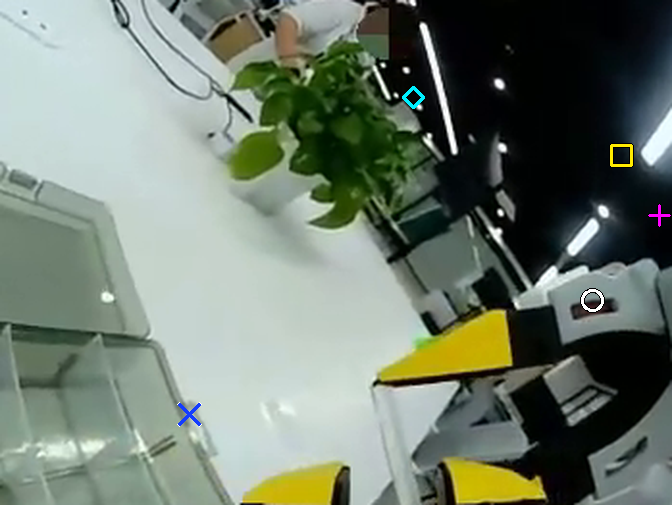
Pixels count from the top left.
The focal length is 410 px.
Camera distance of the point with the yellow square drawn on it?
2.97 m
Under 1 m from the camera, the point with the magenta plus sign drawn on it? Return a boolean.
False
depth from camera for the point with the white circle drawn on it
0.13 m
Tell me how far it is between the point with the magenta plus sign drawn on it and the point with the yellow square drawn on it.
0.66 m
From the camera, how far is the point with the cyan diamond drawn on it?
5.47 m
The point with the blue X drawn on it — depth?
0.21 m
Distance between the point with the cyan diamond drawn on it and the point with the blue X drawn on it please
5.87 m
